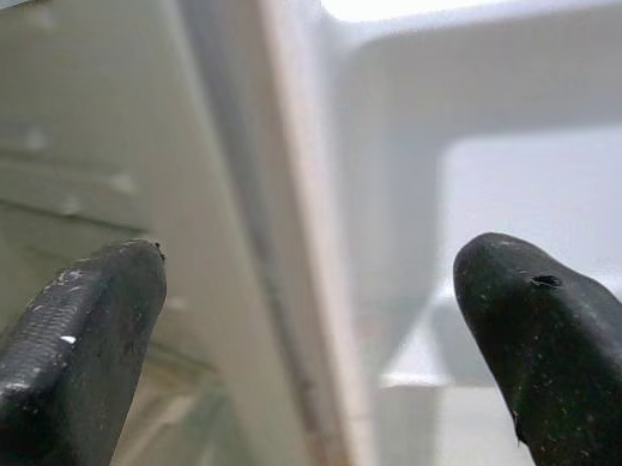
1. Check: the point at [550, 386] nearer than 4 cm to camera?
No.
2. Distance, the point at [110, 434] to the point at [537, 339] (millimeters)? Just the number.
68
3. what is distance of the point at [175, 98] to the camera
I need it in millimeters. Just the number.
306
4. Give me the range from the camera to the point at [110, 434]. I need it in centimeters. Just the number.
7.4
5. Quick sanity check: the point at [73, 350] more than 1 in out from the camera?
Yes.
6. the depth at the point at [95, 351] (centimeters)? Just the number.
6.7
